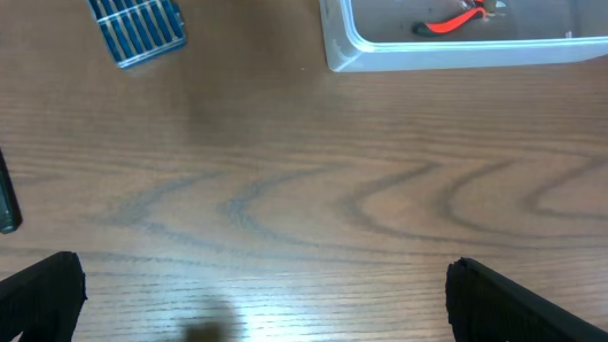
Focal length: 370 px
Input: Need the vertical delta between the gripper's pointing axis and the blue drill-bit case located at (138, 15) in end-effector coordinates. Roughly is fine. Use a full sentence.
Output: The up/down move of the end effector in its own frame that lines it up with the blue drill-bit case is 3 cm up.
Input: Is the dark rounded handle located at (5, 206) within a radius of 20 cm around the gripper fingertips?
Output: no
Input: lateral offset of the blue drill-bit case from the end effector's fingertips. Roughly is fine. Use a full sentence.
Output: The side-to-side move that centers the gripper on the blue drill-bit case is 12 cm left.
Input: Tool tip moves 10 cm along its heading. Still short of the blue drill-bit case afterwards?
Output: yes
